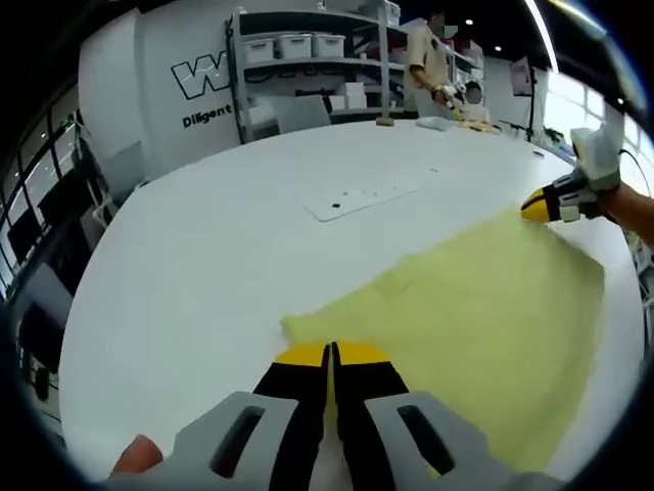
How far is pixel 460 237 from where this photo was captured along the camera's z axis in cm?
21.2

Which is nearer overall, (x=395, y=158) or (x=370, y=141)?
(x=395, y=158)

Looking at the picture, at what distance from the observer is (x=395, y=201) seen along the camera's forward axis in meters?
0.283

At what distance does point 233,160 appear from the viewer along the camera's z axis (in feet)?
1.725

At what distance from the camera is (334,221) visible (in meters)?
0.252

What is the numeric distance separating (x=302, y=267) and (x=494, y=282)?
18.2 centimetres

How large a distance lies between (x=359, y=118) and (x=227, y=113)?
1562 mm

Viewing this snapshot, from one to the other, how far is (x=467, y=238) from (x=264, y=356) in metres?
0.231

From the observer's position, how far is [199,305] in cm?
16.8

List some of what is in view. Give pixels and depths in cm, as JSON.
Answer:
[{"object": "white table", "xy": [204, 267], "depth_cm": 20.6}, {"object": "flat pale-yellow cloth garment", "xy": [470, 307], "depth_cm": 14.1}]

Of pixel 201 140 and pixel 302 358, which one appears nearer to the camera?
pixel 302 358

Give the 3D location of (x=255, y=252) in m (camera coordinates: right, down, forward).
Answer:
(-0.080, 0.007, 0.220)

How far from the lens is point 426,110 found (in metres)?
1.035

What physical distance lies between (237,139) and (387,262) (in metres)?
2.361

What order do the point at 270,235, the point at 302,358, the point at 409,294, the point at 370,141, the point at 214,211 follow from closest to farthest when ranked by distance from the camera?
the point at 302,358 < the point at 409,294 < the point at 270,235 < the point at 214,211 < the point at 370,141

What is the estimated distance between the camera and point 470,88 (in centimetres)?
165.1

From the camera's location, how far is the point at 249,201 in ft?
1.028

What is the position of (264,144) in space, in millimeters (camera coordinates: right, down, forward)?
(-220, -327, 629)
